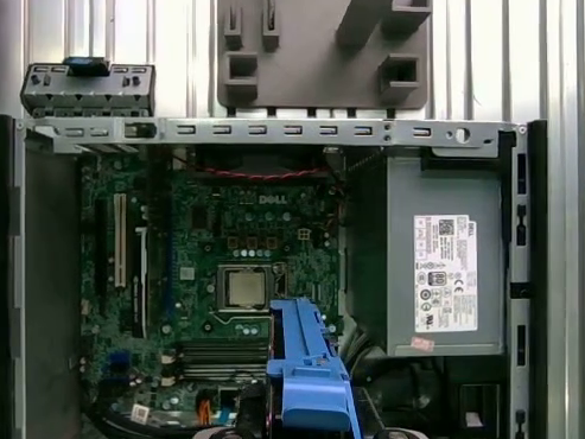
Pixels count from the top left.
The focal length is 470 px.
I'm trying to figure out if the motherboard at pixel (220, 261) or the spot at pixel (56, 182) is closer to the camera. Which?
I'd say the spot at pixel (56, 182).
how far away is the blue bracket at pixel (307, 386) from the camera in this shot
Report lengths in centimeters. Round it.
Estimated at 13 centimeters.
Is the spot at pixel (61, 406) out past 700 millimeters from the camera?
No
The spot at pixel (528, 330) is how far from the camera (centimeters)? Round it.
Its depth is about 31 centimeters.
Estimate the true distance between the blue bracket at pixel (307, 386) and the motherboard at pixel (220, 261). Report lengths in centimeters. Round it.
About 32 centimeters apart.
